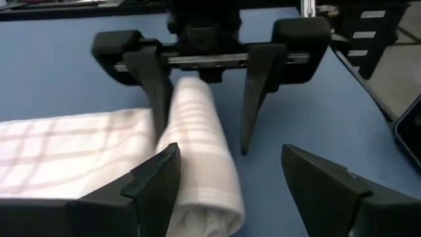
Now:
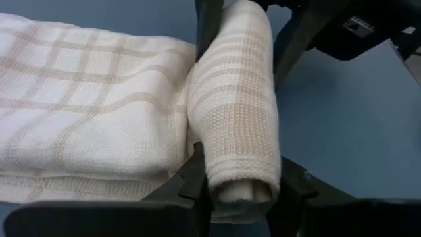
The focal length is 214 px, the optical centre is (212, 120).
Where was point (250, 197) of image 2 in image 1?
moved
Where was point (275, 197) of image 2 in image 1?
on the gripper
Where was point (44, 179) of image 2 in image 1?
out of view
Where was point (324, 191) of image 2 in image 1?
on the gripper
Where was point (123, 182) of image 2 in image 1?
out of view
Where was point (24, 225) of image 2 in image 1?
on the gripper
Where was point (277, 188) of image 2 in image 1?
on the gripper
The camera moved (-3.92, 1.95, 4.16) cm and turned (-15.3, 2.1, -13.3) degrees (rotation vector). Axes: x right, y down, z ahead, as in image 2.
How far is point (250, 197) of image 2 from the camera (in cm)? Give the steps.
Match in image 1: it moved, so can't triangulate
Depth by eye ≈ 7.1 cm
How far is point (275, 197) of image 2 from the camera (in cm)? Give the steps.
Match in image 1: it moves with the camera, so can't triangulate
Depth by eye ≈ 7.2 cm
